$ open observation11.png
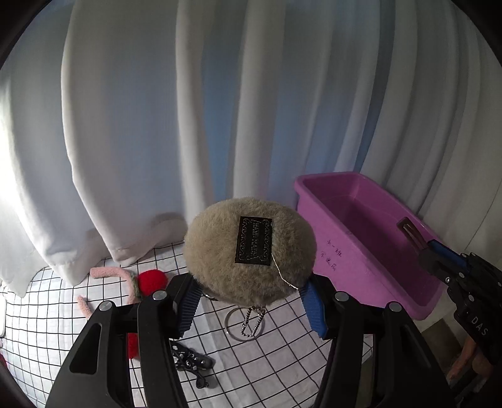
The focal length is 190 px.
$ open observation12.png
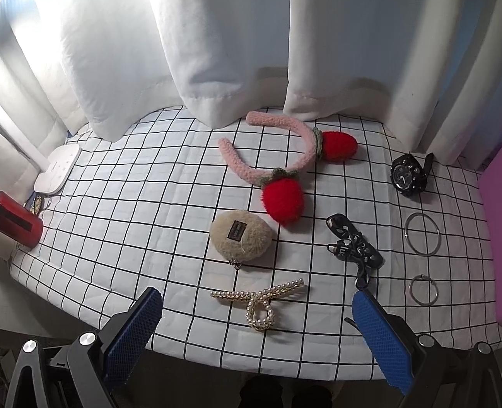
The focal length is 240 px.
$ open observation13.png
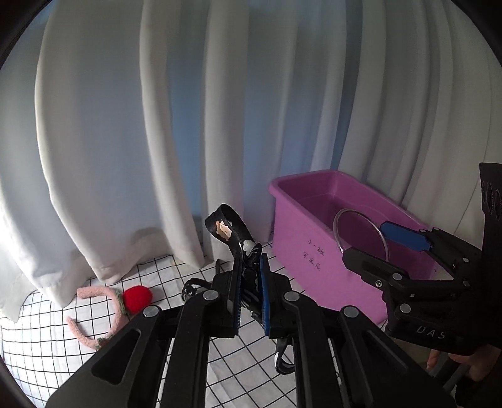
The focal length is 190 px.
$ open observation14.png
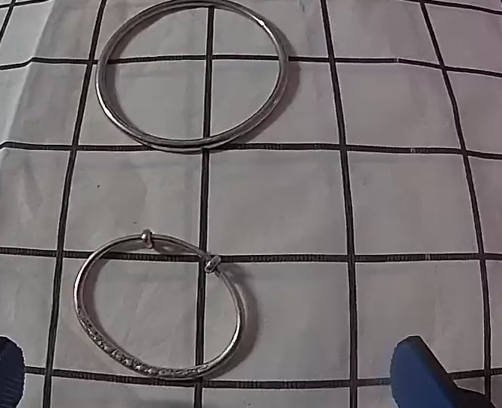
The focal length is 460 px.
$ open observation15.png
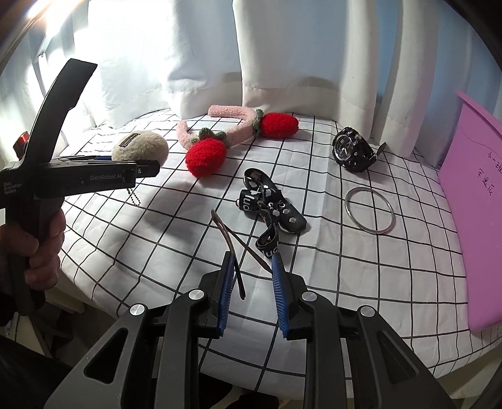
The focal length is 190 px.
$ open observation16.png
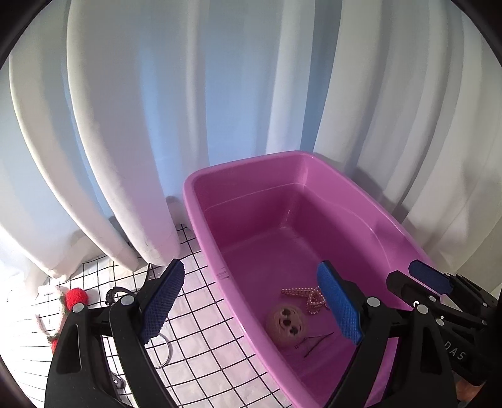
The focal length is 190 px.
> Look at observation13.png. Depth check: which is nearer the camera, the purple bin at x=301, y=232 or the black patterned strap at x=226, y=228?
Of the purple bin at x=301, y=232 and the black patterned strap at x=226, y=228, nearest the camera position is the black patterned strap.
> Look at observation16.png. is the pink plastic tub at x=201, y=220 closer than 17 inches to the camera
yes
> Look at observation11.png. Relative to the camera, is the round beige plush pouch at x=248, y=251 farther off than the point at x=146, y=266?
no
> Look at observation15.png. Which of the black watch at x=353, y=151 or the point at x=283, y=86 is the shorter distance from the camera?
Out of the black watch at x=353, y=151 and the point at x=283, y=86, closest to the camera is the black watch at x=353, y=151.
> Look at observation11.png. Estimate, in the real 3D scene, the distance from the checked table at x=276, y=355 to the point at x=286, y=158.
From the checked table at x=276, y=355 to the point at x=286, y=158 it is 15.0 inches.
